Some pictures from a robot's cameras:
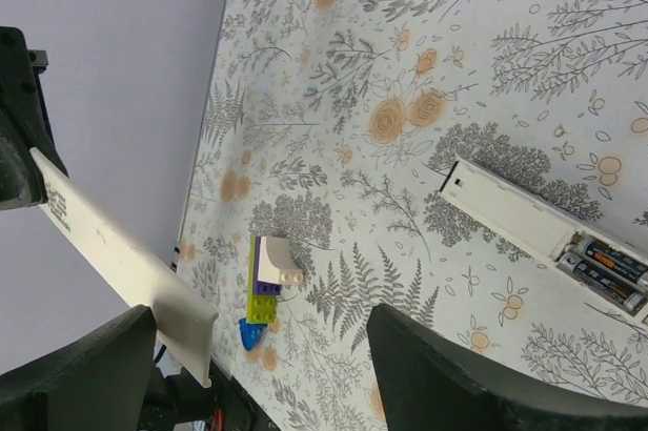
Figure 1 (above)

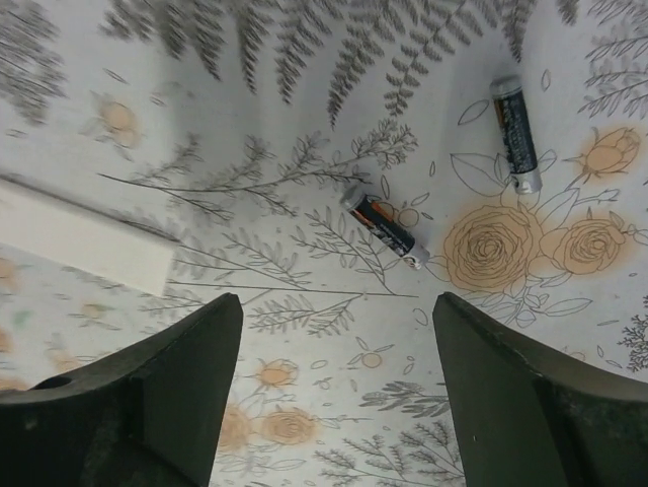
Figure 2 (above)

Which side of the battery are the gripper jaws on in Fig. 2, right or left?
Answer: left
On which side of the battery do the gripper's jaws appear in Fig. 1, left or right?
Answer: left
